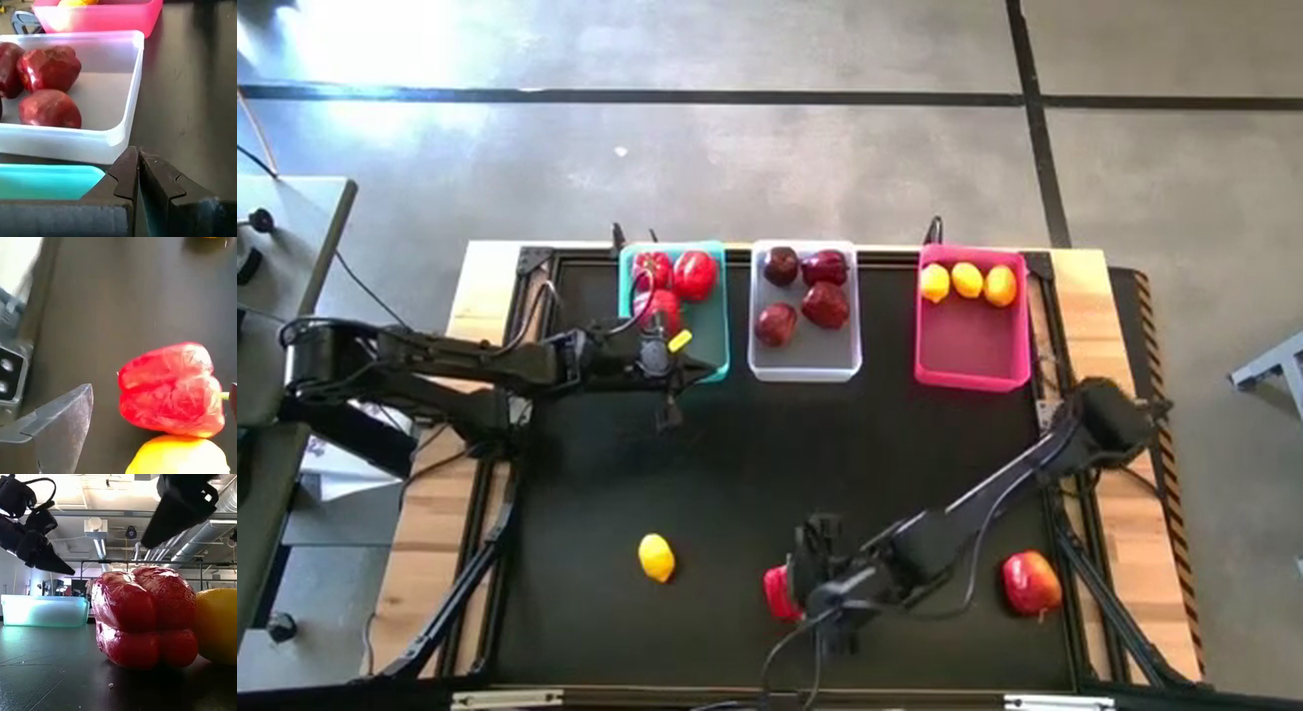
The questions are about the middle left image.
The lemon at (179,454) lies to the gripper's right.
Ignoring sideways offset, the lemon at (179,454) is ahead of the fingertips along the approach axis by 1.4 centimeters.
